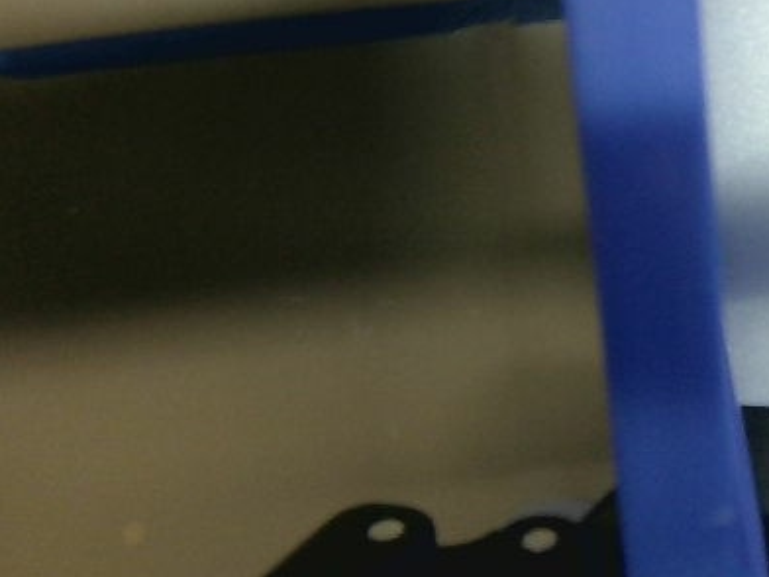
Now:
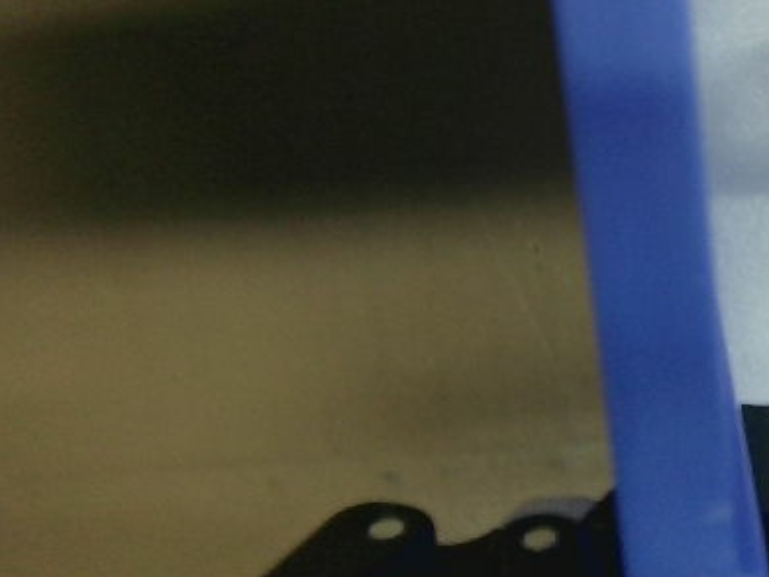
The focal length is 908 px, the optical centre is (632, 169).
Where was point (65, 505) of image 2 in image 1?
out of view
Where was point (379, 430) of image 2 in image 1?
out of view
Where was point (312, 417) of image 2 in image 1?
out of view
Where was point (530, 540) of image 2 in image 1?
on the gripper
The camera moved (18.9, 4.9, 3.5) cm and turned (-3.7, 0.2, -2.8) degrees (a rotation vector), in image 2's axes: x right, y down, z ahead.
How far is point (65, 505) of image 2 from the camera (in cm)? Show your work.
Same point in image 1: out of view, so can't triangulate
Estimated depth: about 31.1 cm
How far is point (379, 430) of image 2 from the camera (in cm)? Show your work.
Same point in image 1: out of view, so can't triangulate
Estimated depth: about 30.9 cm
